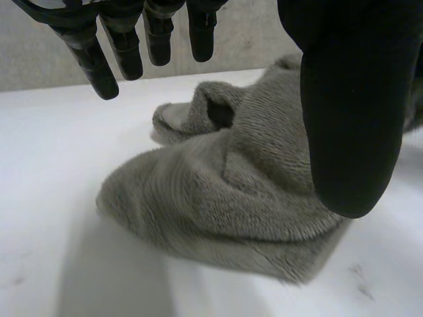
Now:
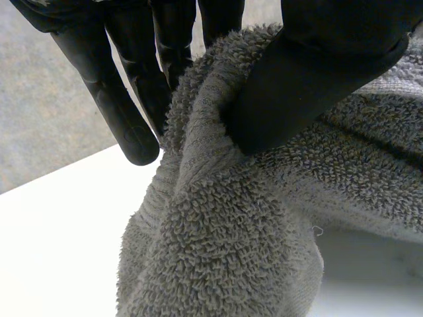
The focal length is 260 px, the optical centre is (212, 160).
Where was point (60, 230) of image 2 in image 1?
[7, 145]
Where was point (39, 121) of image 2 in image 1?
[27, 30]
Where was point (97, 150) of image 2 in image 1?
[83, 84]
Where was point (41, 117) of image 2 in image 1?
[31, 27]
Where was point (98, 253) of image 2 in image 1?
[35, 178]
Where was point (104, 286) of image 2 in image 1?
[24, 212]
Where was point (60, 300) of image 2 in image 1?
out of view
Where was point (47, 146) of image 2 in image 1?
[30, 60]
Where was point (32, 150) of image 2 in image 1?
[11, 60]
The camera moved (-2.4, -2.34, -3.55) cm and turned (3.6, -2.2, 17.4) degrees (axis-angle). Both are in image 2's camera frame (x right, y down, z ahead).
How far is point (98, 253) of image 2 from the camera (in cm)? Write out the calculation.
Same point in image 1: (35, 178)
Lens distortion: small
Without the rotation = (35, 178) rotated by (-3.6, 2.2, -17.4) degrees = (63, 244)
Parallax in x = 63 - 98 = -35 px
Pixels from centre = 63 - 212 = -149 px
Depth = (focal length · move right - pixels from centre · move ahead) / parallax = (260 · (-2.4) - (-149) · (-3.55)) / (-35) = (-624 - 528.95) / (-35) = -1152.95 / (-35) = 32.9 cm
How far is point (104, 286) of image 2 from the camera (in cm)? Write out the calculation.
Same point in image 1: (24, 212)
Lens distortion: small
Without the rotation = (24, 212) rotated by (-3.6, 2.2, -17.4) degrees = (61, 280)
Parallax in x = 61 - 104 = -43 px
Pixels from centre = 61 - 212 = -151 px
Depth = (focal length · move right - pixels from centre · move ahead) / parallax = (260 · (-2.4) - (-151) · (-3.55)) / (-43) = (-624 - 536.05) / (-43) = -1160.05 / (-43) = 27.0 cm
